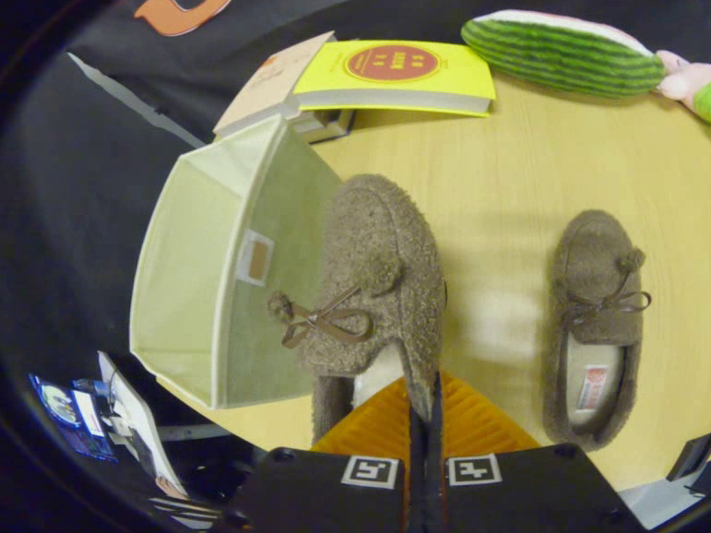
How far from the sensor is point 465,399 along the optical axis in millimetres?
107

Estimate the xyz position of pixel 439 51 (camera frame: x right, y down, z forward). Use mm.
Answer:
(104, -382, 326)

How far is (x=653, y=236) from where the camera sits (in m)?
0.182

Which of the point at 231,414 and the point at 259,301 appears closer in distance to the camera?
the point at 259,301

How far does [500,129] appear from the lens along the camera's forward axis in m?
0.313

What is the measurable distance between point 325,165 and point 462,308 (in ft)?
0.704

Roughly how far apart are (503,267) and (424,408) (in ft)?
0.649

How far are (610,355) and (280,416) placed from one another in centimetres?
36.7

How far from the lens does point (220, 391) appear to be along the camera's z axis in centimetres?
17.2

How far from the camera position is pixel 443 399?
10.9 centimetres

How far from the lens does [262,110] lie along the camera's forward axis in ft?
1.156

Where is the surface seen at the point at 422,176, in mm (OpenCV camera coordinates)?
(78, -124, 336)

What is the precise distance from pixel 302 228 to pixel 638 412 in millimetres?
379

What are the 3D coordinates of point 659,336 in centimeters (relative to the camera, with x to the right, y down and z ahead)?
(26.5, 8.0, 15.0)

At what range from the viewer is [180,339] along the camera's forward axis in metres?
0.318

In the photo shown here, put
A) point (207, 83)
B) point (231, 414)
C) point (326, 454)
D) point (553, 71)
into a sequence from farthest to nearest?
point (207, 83) > point (231, 414) > point (553, 71) > point (326, 454)

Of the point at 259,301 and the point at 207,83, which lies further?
the point at 207,83

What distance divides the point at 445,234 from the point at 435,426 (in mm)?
240

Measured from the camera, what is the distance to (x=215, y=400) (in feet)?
0.551

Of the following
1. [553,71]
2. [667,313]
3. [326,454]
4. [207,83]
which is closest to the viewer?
[326,454]

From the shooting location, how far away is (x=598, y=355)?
0.163m

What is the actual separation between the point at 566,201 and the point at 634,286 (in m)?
0.138

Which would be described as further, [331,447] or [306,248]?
[306,248]
